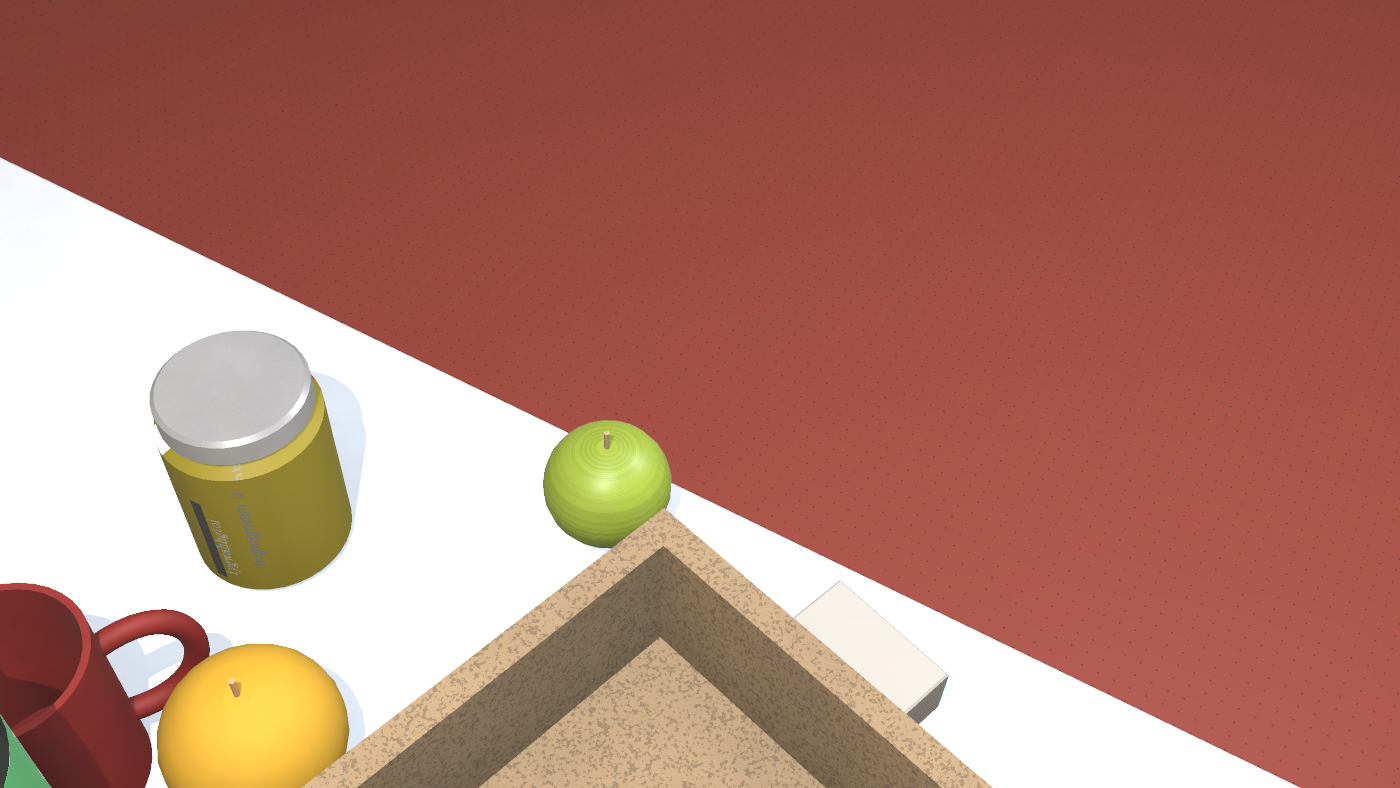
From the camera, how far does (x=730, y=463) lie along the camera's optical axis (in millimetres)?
1469

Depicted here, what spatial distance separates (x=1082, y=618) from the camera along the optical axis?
53.65 inches

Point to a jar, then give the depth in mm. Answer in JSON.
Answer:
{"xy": [251, 458], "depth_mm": 578}

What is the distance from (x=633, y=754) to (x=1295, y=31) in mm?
1799

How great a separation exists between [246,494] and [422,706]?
0.127 meters

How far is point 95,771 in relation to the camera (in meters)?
0.545

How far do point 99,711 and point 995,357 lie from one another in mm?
1197

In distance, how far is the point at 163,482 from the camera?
0.686 metres

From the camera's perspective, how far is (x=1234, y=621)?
1367 mm

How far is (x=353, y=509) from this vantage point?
680mm

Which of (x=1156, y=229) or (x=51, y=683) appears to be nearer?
(x=51, y=683)

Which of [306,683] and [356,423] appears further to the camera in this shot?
[356,423]

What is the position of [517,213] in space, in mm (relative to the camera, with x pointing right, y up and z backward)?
(-220, 217, -1704)

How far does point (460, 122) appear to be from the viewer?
5.943 ft

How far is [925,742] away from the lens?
0.530 metres

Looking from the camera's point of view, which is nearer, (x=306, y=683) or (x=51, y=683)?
(x=306, y=683)

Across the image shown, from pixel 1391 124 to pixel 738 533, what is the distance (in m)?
1.568

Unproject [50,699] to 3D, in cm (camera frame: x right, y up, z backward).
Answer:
(-27.5, -12.9, -59.9)
